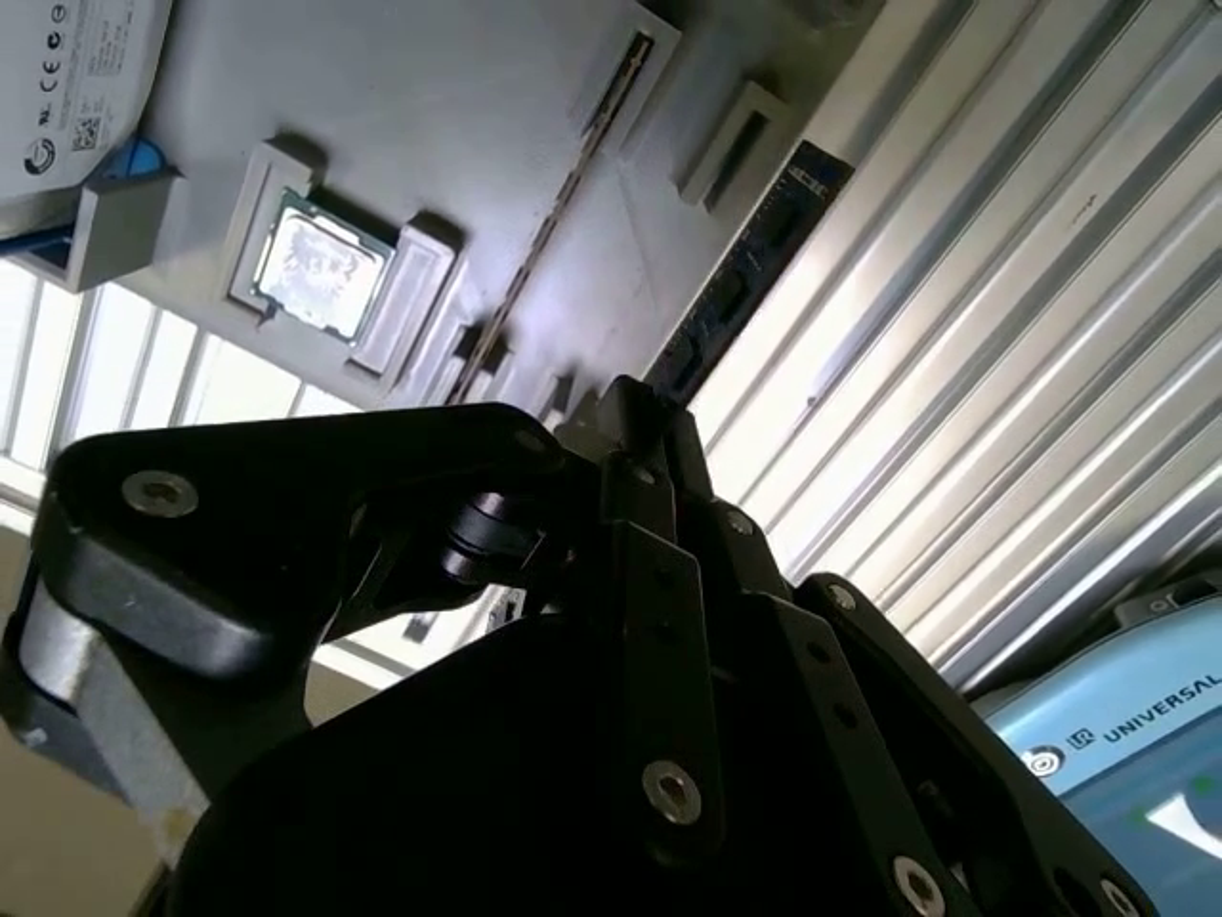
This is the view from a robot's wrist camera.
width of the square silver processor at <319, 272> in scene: 3.6 centimetres
